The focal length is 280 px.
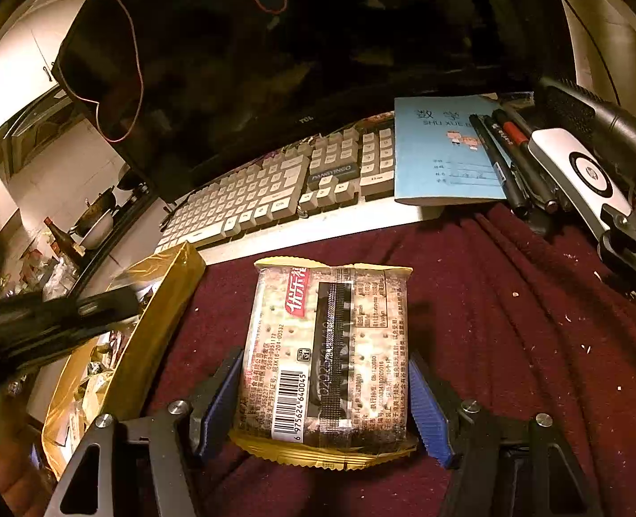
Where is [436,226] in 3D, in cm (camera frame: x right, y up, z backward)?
(8.9, 2.5, -19.3)

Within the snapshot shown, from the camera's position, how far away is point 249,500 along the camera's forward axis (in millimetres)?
102

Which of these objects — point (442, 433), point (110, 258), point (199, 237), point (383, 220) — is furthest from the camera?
point (110, 258)

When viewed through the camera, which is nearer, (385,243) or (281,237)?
(385,243)

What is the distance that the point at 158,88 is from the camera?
0.983 ft

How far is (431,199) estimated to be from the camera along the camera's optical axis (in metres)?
0.180

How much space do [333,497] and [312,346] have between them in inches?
3.07

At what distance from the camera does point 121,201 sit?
1239mm

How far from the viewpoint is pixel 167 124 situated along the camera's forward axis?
35.6cm

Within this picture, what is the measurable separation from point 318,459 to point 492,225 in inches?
6.66

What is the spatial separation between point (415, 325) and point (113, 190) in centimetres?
174.7

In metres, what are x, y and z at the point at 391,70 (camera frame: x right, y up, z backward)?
(0.082, 0.216, -0.253)

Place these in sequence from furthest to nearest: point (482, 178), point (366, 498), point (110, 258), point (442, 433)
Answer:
point (110, 258) > point (482, 178) > point (366, 498) > point (442, 433)

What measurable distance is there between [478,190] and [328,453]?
0.606 feet

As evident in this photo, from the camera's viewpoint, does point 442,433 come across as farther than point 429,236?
No

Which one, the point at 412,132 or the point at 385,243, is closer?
the point at 385,243

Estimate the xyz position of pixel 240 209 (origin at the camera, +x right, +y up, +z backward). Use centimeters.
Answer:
(-9.3, 6.0, -32.1)

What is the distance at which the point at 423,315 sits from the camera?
146 mm

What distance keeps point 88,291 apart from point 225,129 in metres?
0.957

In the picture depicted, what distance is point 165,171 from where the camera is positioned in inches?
17.24

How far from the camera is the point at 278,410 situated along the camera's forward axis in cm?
8.7

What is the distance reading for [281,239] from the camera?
0.273 metres

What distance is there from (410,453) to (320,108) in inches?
14.00
